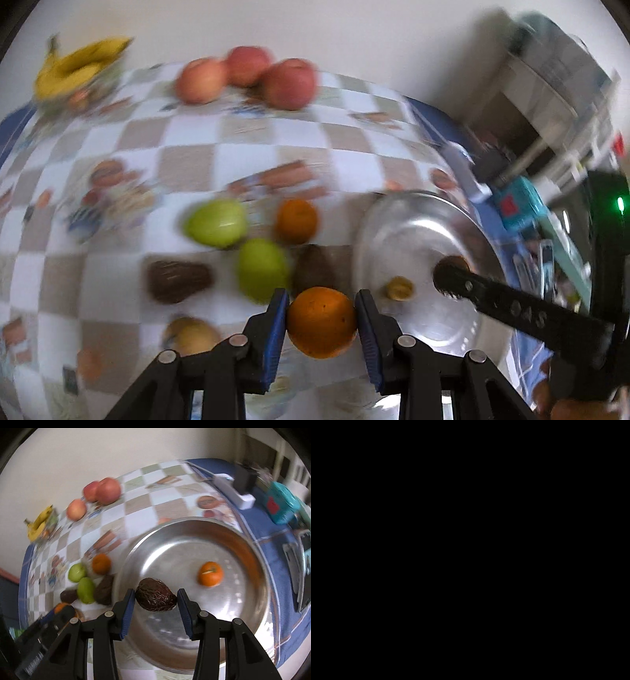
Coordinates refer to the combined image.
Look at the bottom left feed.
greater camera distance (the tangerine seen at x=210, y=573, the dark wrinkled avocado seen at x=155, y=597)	the tangerine
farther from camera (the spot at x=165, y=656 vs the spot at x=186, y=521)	the spot at x=186, y=521
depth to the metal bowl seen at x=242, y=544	149 millimeters
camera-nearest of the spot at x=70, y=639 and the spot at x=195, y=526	the spot at x=70, y=639
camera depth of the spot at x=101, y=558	197 millimeters
